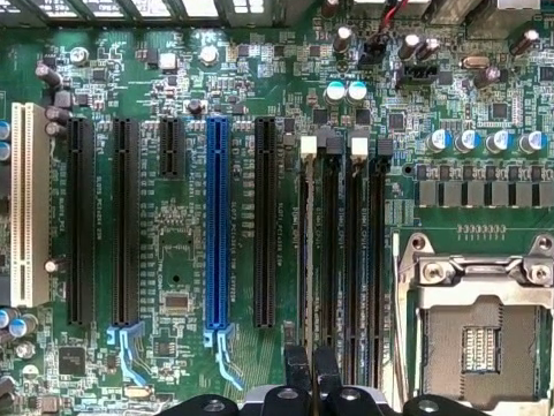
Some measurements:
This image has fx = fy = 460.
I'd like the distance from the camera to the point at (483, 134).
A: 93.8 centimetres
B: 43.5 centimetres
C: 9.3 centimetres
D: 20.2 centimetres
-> D: 20.2 centimetres
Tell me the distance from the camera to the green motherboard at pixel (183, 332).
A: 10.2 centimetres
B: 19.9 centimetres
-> B: 19.9 centimetres
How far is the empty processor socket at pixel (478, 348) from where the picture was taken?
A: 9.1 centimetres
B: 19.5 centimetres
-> B: 19.5 centimetres
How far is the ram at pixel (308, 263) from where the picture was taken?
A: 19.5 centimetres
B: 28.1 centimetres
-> A: 19.5 centimetres
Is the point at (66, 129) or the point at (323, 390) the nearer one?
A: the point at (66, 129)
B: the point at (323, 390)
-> B: the point at (323, 390)
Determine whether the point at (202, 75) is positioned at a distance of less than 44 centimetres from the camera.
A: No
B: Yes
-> B: Yes
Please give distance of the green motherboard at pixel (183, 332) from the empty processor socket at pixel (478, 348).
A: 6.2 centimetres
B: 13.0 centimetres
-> B: 13.0 centimetres
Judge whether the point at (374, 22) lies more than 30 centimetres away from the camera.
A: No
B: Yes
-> A: No
